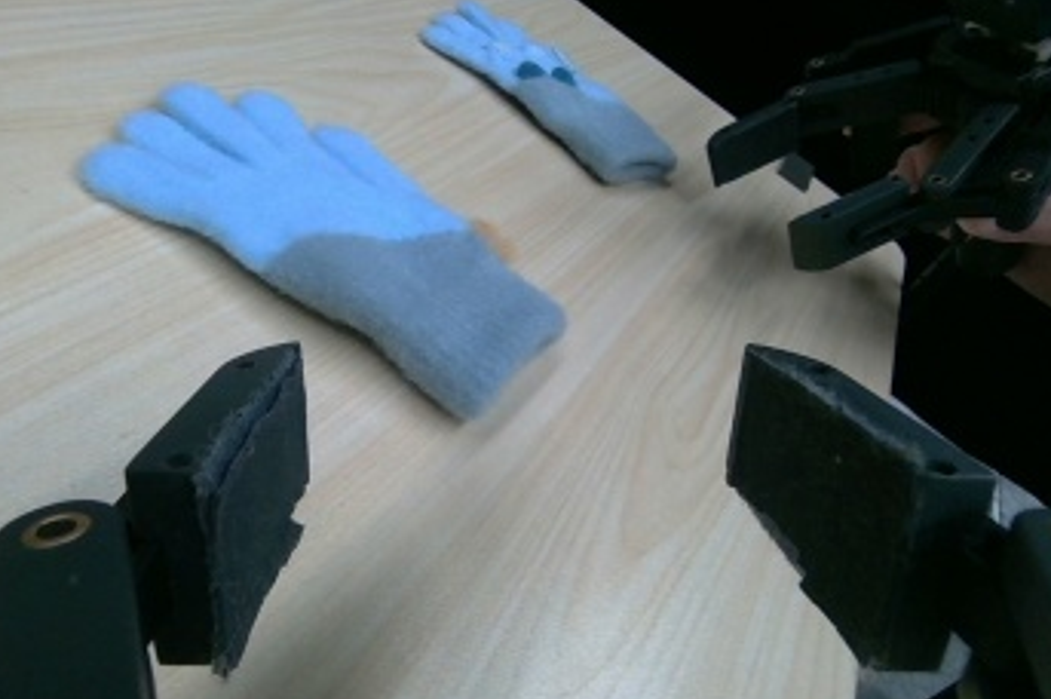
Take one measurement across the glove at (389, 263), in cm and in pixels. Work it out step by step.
Physical span ≈ 13.2 cm
Edges: (139, 111), (534, 352)
Span in the image = √((534 - 139)² + (352 - 111)²) = 463 px
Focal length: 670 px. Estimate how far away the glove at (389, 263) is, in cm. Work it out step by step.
Distance from the camera = focal length · physical span / span in the image = 670 · 13.2 / 463 = 19.1 cm
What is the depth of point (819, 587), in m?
0.081
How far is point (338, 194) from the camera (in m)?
0.194
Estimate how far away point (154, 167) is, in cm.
17.6
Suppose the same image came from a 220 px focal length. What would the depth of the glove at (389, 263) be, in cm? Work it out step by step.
Distance from the camera = focal length · physical span / span in the image = 220 · 13.2 / 463 = 6.3 cm
